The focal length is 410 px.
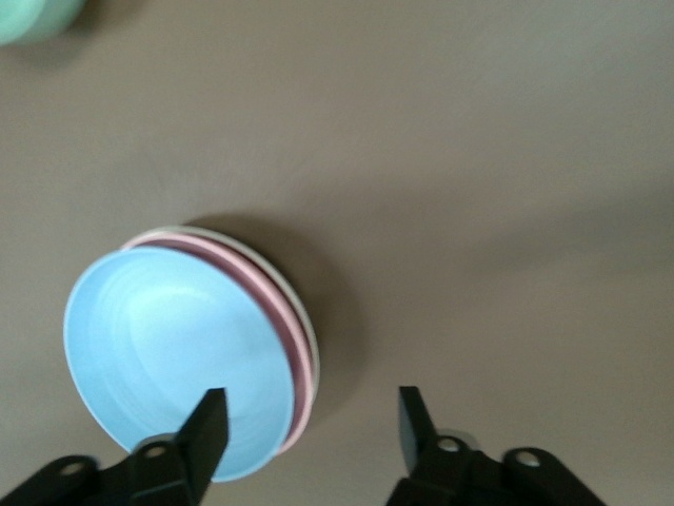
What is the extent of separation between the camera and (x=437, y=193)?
0.270m

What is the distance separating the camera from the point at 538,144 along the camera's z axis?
0.247 metres

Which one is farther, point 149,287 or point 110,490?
point 149,287

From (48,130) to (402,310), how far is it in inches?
12.55

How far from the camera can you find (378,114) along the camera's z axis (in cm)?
26.6

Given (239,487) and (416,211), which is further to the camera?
(239,487)

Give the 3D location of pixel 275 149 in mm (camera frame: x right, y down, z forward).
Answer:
(-46, -75, 289)

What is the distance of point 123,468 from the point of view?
0.110 meters

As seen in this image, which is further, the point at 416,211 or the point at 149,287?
the point at 149,287

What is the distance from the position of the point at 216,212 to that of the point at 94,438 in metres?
0.292

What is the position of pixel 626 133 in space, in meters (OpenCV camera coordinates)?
(0.166, -0.070, 0.234)

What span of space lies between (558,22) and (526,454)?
0.761ft

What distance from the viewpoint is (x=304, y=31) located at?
10.32 inches

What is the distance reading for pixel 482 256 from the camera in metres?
0.275

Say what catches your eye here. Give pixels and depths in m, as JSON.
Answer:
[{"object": "pink plate", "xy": [284, 322], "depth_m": 0.276}, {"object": "beige plate", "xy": [297, 299], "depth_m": 0.302}, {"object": "blue plate", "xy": [174, 359], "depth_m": 0.327}]

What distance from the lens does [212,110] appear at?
0.960ft

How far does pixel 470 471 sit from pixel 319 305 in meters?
0.215

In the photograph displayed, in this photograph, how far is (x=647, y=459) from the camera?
0.940ft
